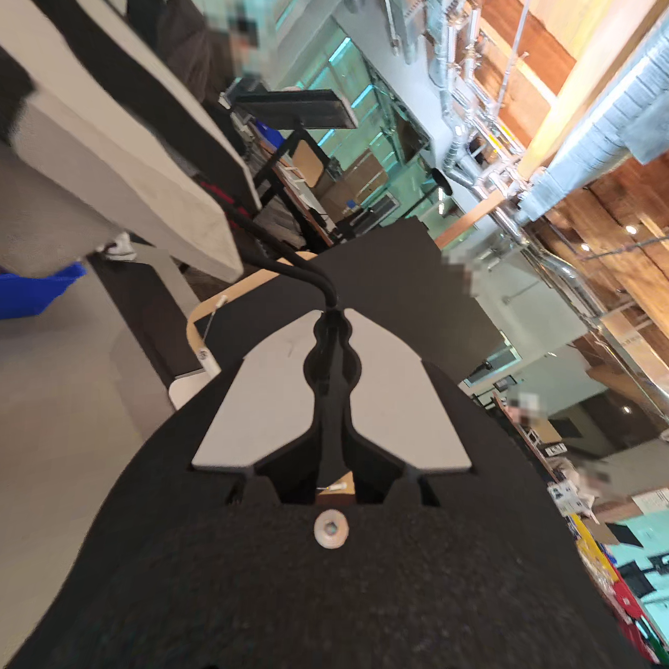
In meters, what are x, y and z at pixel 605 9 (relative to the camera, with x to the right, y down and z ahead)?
(2.280, -2.735, 2.363)

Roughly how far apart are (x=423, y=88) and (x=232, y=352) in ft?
19.214

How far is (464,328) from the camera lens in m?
0.479

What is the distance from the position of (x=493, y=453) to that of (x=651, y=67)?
2.626 m

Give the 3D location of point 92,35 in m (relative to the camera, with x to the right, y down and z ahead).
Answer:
(-0.079, -0.098, 0.092)

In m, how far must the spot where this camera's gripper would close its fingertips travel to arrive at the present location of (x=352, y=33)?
6.811

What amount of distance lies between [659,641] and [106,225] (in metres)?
4.083

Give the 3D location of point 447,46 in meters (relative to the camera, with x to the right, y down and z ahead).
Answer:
(1.345, -3.426, 3.339)

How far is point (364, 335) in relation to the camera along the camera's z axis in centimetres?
10.6

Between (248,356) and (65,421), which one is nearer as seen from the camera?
(248,356)

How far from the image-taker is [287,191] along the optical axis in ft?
7.478

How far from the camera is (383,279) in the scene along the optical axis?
0.460 meters

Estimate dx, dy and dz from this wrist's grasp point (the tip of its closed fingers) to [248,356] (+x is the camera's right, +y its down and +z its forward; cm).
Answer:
(-2.9, 1.7, -4.7)

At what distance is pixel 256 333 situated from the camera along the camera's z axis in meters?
0.400

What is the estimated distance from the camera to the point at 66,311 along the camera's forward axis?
1.342 feet

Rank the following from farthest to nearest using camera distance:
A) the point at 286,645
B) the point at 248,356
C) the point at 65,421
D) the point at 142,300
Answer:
the point at 142,300 > the point at 65,421 > the point at 248,356 > the point at 286,645

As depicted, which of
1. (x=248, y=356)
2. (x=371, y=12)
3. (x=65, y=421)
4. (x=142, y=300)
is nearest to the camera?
(x=248, y=356)

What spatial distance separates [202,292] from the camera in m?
1.745

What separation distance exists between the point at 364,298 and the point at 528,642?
0.415m

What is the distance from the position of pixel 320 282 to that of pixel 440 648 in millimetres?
105

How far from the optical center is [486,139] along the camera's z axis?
4.003 m

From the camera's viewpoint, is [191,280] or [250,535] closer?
[250,535]

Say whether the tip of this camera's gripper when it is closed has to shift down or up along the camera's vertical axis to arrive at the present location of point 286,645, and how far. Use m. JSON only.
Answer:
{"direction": "down", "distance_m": 0.051}

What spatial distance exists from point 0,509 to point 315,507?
0.396 m

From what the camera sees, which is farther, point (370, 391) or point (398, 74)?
point (398, 74)

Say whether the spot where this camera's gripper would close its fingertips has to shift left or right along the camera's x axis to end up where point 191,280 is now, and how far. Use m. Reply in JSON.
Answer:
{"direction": "left", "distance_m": 0.880}

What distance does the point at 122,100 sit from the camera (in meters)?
0.106
